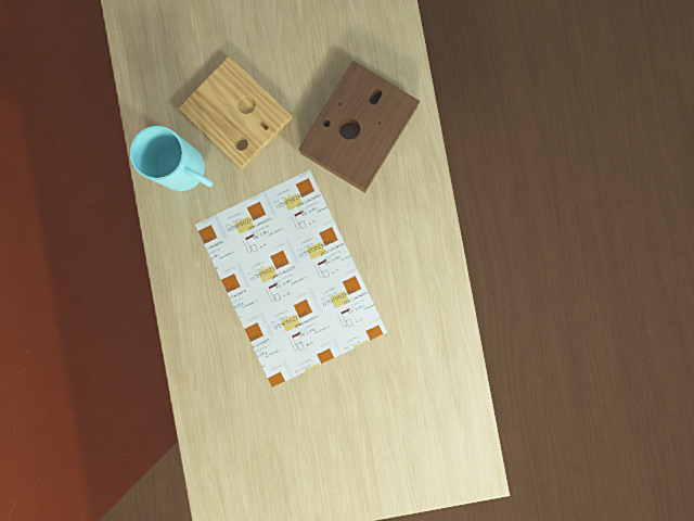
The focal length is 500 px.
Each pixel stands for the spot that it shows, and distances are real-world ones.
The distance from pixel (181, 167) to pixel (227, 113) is 14cm.
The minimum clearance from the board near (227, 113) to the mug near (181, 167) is 3cm.
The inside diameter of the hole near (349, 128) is 3cm.
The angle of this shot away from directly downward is 1°.
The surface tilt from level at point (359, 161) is 0°.
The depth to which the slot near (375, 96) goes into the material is 3cm.
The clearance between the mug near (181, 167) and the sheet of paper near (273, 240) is 5cm.
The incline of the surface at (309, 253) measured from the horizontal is 0°.
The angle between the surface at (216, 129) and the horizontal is 0°.
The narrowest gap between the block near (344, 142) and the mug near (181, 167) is 14cm.
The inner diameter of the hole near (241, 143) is 2cm.
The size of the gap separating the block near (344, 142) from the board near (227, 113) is 4cm.
